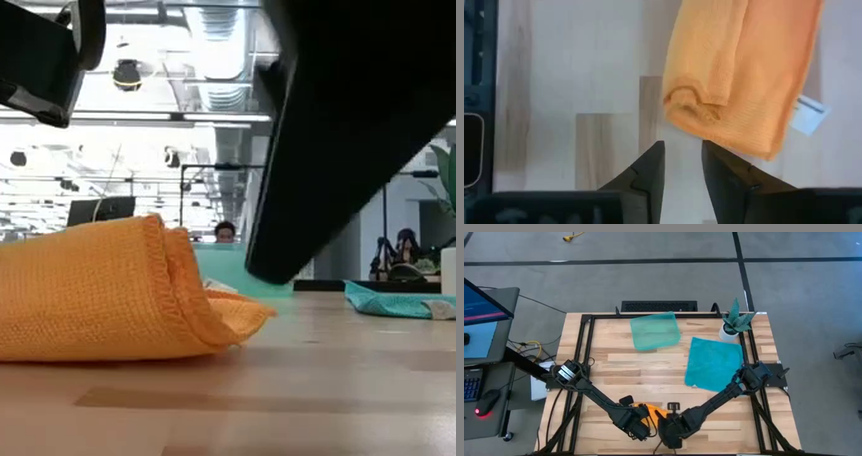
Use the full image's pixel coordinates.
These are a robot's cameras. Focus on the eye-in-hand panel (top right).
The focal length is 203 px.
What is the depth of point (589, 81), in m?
0.14
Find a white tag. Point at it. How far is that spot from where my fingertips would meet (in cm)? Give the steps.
Where the fingertips would meet: pixel (683, 147), depth ≈ 10.9 cm
White tag: pixel (809, 115), depth ≈ 14.3 cm
Ahead = object depth - fingertip depth = 14.3 - 10.9 = 3.4 cm
Right of the fingertips ≈ 9.4 cm
Down from the fingertips ≈ -1.7 cm
Distance = √(ahead² + right² + down²) = √(3.4² + 9.4² + (-1.7)²) = 10.1 cm
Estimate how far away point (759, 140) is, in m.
0.13
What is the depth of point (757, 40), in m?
0.14
